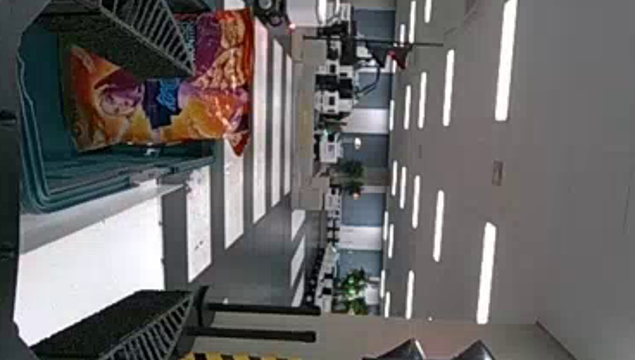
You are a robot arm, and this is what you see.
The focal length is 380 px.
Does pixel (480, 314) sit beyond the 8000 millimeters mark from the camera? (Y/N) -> N
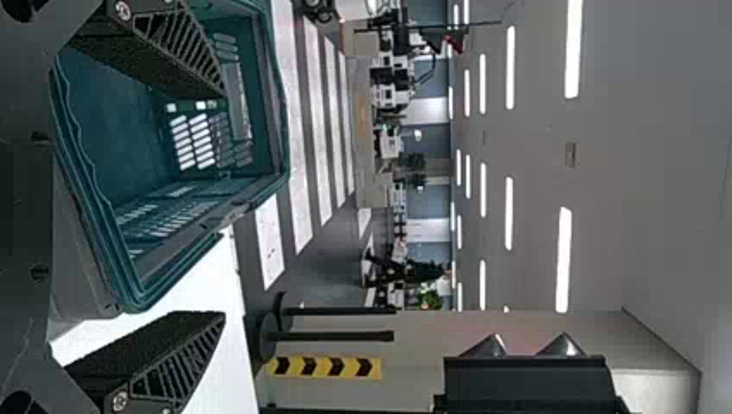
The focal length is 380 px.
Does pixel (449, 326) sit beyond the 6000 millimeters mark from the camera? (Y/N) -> N
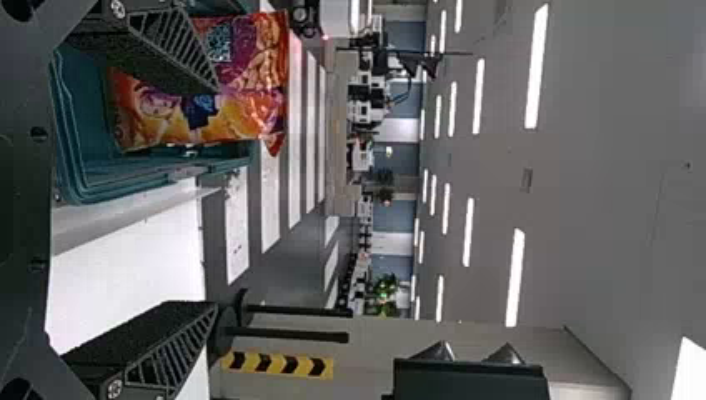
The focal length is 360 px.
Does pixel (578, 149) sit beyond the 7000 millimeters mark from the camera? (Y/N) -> N
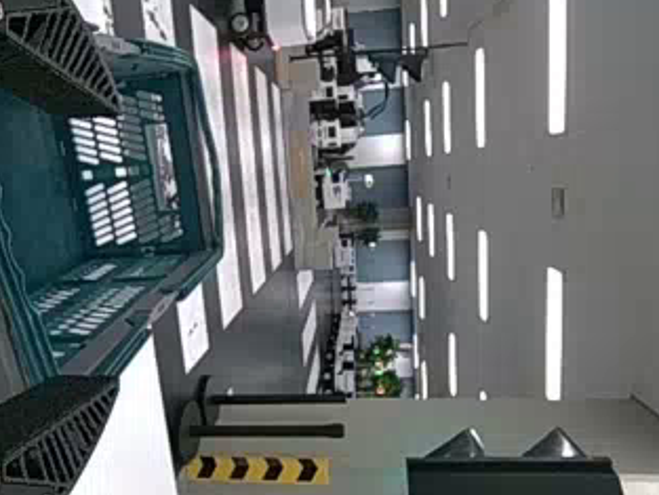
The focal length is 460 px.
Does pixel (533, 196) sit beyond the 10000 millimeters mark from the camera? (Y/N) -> N
